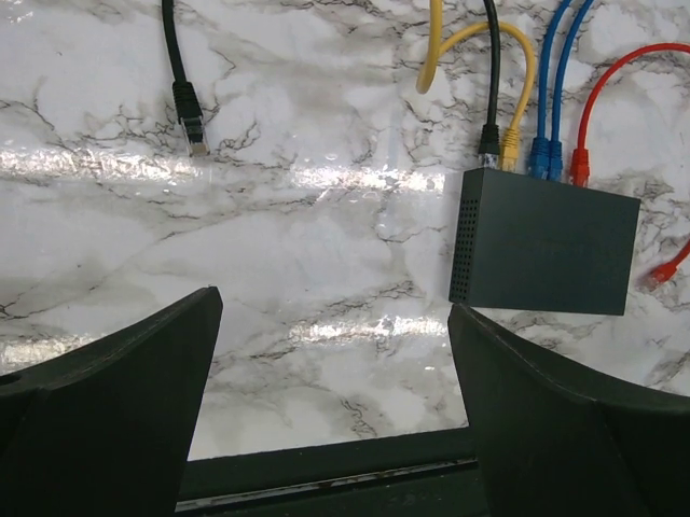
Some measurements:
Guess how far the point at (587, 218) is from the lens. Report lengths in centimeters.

About 32.8 cm

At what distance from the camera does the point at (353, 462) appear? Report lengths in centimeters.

About 30.7 cm

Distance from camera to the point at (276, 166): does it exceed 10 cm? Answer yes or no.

Yes

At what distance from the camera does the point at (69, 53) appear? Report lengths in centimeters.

About 22.8 cm

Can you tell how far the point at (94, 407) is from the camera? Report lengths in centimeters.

About 8.0 cm

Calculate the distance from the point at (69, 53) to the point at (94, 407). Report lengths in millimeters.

About 231 mm

